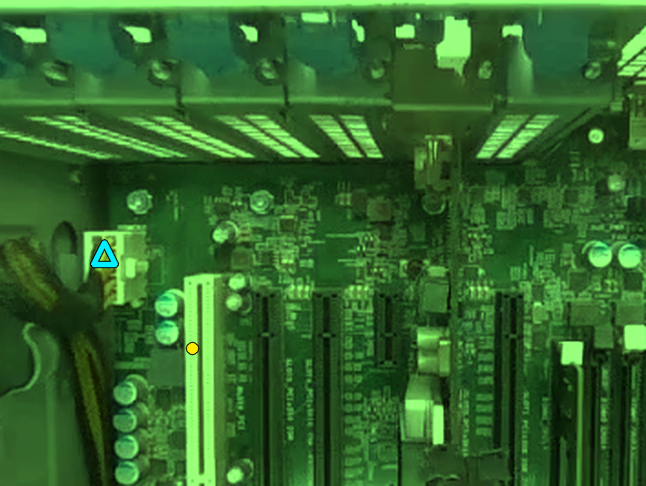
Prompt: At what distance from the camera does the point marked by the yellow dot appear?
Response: Approximately 24.1 cm.

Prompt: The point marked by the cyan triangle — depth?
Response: Approximately 23.1 cm.

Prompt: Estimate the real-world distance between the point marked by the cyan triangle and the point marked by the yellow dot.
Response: Approximately 4.1 cm.

